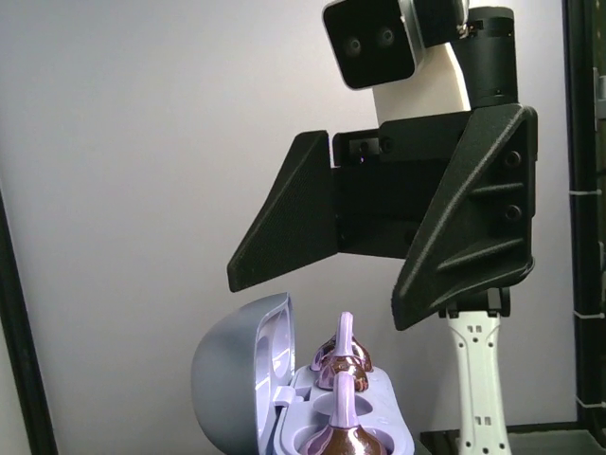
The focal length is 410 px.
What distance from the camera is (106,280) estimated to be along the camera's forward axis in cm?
79.3

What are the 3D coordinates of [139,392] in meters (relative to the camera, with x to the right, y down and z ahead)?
(-0.311, 0.317, 0.814)

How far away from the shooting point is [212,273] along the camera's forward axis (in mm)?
761

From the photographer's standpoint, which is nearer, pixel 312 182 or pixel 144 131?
pixel 312 182

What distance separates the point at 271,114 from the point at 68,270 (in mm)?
476

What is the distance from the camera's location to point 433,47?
18.4cm

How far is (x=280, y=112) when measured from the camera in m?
0.704

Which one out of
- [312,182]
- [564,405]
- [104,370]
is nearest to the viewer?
[312,182]

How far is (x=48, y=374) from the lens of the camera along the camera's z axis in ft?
2.750

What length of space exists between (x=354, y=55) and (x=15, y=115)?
2.604ft

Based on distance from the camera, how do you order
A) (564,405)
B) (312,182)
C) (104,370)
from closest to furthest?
(312,182) < (564,405) < (104,370)

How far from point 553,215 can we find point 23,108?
93.3cm

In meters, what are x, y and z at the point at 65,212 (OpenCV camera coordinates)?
(-0.428, -0.027, 0.785)

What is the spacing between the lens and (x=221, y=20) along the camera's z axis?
2.293 feet

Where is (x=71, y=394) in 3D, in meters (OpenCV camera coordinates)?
(-0.448, 0.326, 0.837)

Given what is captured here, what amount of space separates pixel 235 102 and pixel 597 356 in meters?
0.748

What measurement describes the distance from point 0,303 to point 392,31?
2.906 feet

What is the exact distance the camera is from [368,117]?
0.683m

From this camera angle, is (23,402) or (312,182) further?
(23,402)

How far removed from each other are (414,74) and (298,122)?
53.1 cm

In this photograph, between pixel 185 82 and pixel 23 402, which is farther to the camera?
pixel 23 402

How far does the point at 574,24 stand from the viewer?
58.7 centimetres

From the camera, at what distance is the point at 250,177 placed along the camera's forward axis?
2.385 ft
